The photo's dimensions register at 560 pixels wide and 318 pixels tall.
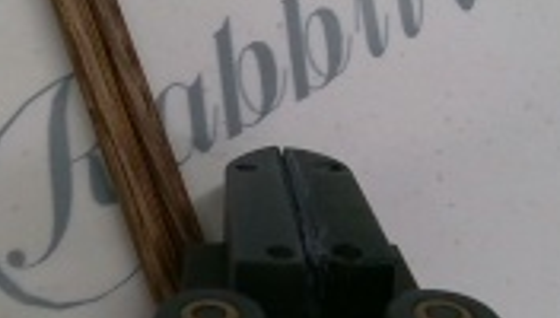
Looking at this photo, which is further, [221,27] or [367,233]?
[221,27]

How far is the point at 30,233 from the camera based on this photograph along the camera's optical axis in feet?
0.323

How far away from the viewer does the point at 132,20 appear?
0.107m

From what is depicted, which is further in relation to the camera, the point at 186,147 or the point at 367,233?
the point at 186,147

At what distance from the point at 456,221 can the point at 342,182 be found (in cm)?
3.9

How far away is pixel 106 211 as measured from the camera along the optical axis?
10.3 cm

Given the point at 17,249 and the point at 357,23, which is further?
the point at 357,23

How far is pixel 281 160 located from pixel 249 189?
2.1 cm

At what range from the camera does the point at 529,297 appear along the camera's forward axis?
0.420ft

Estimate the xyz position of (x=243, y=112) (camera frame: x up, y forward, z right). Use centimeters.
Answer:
(0.7, 11.2, -0.6)

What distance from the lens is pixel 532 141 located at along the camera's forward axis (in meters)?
0.131

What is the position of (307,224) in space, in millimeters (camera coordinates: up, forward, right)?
(-8, 84, 3)

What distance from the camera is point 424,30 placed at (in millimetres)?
125

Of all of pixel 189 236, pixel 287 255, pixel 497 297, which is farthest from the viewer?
pixel 497 297

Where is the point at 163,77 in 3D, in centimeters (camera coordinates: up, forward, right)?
(1.3, 10.8, -1.8)

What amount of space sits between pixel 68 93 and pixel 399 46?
0.057m

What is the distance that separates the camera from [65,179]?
3.97 inches

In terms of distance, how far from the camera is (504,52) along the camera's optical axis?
5.16 inches

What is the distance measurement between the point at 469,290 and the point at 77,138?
0.236 feet

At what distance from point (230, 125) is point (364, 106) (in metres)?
0.024

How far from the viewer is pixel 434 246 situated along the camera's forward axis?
122 millimetres

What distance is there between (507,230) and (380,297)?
58mm

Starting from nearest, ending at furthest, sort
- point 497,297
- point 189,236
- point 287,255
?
point 287,255 < point 189,236 < point 497,297
